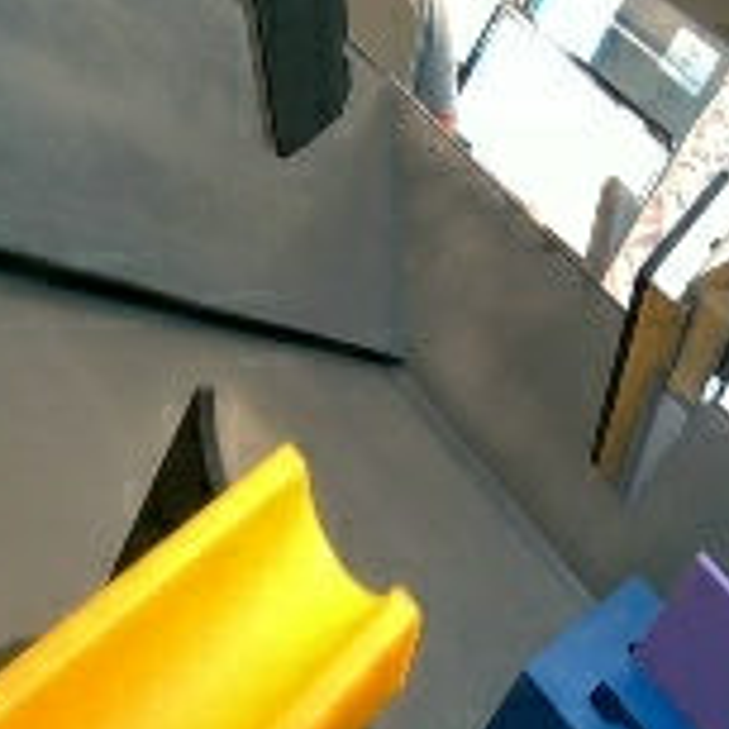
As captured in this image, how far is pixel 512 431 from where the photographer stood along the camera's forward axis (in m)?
0.605

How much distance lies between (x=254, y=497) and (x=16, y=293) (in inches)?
8.67

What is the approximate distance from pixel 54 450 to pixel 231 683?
5.98 inches

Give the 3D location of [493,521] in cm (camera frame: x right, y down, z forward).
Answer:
(9.3, 8.5, 53.0)

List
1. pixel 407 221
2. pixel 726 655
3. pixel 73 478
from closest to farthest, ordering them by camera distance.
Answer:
pixel 73 478 < pixel 726 655 < pixel 407 221

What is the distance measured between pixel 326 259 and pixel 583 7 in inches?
149.27

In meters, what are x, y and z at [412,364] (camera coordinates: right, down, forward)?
(0.043, 0.001, 0.651)

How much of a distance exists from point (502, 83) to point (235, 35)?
99.25 inches

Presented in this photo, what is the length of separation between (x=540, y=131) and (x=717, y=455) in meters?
2.316

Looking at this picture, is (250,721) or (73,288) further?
(73,288)

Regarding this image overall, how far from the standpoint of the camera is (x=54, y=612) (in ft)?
0.757

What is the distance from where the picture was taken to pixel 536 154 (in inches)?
106.62

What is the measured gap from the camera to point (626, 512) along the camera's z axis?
21.88 inches

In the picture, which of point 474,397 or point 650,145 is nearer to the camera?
point 474,397

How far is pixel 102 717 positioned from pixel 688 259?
12.8cm

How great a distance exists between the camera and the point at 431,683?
33.2 centimetres

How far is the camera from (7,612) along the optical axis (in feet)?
0.722

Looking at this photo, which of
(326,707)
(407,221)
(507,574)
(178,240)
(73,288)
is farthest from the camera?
(407,221)

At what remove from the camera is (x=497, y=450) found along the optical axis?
607mm

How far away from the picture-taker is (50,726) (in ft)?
0.478

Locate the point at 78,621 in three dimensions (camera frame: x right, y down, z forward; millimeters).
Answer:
(-57, 39, 151)

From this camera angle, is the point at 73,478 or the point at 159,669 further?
the point at 73,478

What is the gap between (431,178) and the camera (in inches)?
26.62
